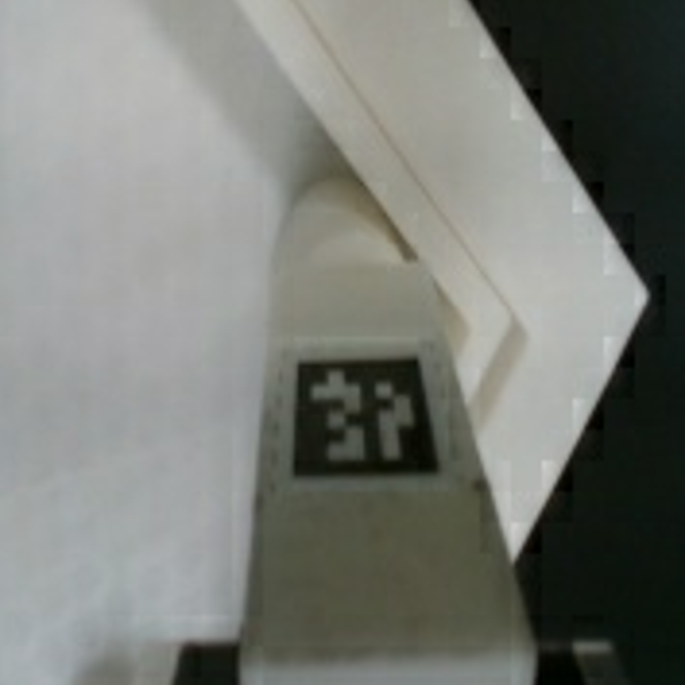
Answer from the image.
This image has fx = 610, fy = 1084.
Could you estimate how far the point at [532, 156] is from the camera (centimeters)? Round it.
The depth of the point at [532, 156] is 13 centimeters.
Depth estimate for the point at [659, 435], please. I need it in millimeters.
From the viewpoint of this photo, the point at [659, 435] is 181 millimeters away.
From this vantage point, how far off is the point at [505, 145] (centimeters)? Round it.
Measured from the camera, the point at [505, 145] is 13 centimeters away.
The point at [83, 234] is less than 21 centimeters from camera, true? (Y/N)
Y
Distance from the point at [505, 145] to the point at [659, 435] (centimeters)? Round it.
The real-world distance between the point at [659, 435] and the point at [505, 145] is approximately 9 centimeters.
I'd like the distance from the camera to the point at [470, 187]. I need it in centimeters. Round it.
From the viewpoint of this photo, the point at [470, 187] is 13 centimeters away.
